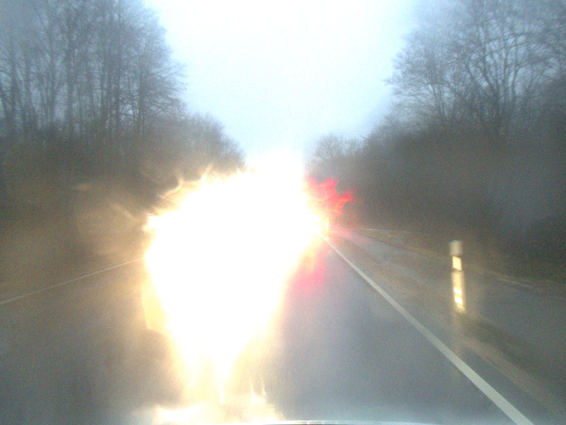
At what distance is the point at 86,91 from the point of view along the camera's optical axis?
109 ft

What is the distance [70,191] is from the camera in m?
35.8

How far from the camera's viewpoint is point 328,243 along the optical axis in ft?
77.4

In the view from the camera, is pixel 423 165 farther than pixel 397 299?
Yes

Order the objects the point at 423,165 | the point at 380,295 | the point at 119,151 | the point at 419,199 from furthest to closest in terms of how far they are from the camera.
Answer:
the point at 423,165
the point at 419,199
the point at 119,151
the point at 380,295

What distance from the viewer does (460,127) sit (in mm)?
33452

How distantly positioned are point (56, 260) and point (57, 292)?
18218 millimetres

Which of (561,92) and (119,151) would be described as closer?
(561,92)

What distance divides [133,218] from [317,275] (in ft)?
67.3

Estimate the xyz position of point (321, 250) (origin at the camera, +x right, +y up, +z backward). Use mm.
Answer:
(1608, -1489, -23712)

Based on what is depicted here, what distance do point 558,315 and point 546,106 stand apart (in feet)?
51.8

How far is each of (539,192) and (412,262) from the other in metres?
15.1

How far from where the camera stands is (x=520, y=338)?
23.9 feet

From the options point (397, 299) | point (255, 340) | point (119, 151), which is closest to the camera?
point (255, 340)

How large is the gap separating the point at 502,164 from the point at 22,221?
1047 inches

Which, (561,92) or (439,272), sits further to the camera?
(561,92)

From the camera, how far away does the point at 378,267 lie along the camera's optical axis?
1671 centimetres

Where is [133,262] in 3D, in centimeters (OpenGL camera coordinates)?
(-462, -148, -1789)

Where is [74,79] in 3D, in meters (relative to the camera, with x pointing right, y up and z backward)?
(-11.61, 7.05, -32.36)

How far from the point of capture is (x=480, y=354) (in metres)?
6.57

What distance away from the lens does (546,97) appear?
22.4 metres

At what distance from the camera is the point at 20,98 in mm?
29542

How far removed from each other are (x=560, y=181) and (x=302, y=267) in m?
10.7
